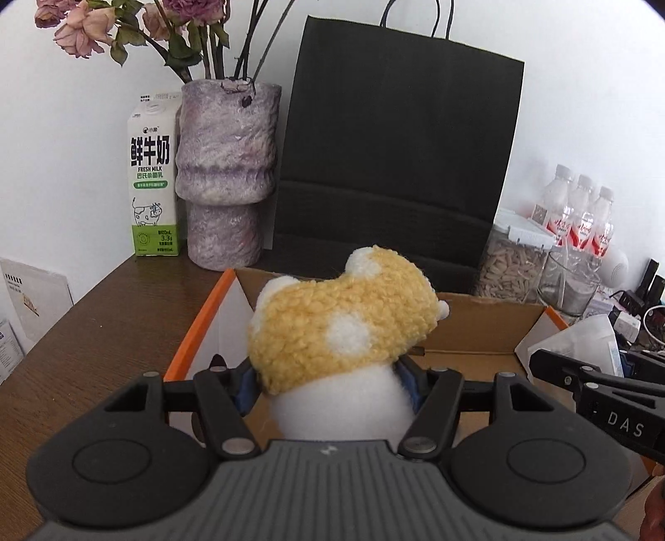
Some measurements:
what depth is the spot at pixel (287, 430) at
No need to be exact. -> 108 millimeters
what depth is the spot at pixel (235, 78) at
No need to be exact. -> 276 millimeters
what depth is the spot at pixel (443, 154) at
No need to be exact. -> 304 millimeters
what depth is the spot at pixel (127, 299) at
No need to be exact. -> 310 millimeters
